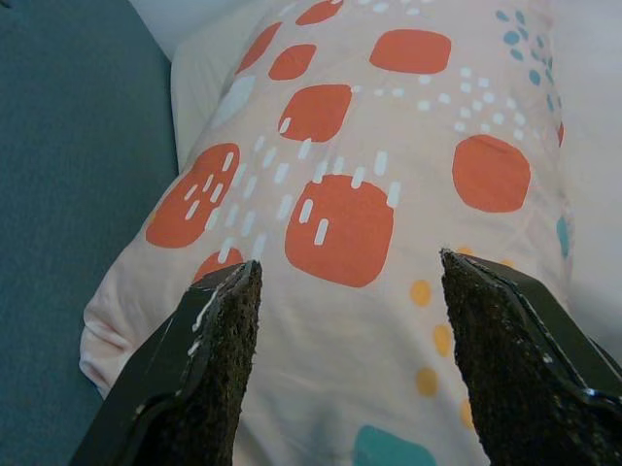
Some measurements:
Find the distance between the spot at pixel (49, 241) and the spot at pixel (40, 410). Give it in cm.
Approx. 12.1 cm.
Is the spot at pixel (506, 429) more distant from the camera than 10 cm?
No.
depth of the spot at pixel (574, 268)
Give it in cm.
Approx. 31.4 cm.
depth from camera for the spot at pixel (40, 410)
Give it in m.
Approx. 0.228 m.
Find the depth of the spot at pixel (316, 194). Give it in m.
Approx. 0.248 m.
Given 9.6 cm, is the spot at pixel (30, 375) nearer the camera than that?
No.
